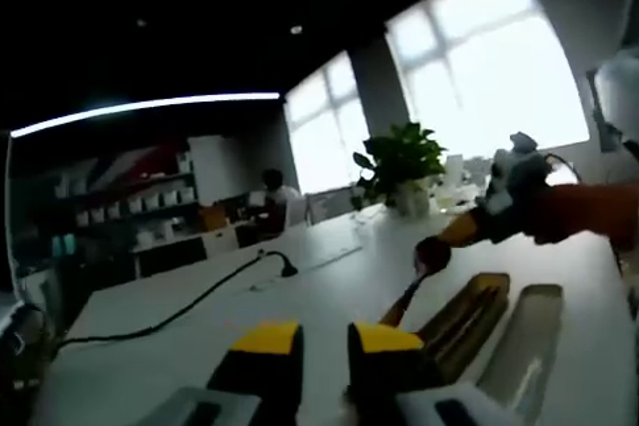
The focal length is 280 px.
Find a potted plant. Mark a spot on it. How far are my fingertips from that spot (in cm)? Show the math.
Where the fingertips would meet: at (322, 309), depth ≈ 12.4 cm
Potted plant: at (406, 156), depth ≈ 102.8 cm
Ahead = object depth − fingertip depth = 102.8 − 12.4 = 90.4 cm
Right of the fingertips ≈ 30.5 cm
Down from the fingertips ≈ -23.1 cm
Straight-line distance = √(ahead² + right² + down²) = √(90.4² + 30.5² + (-23.1)²) = 98.2 cm
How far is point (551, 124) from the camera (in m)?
1.649
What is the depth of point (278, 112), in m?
4.603
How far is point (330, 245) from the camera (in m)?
0.811
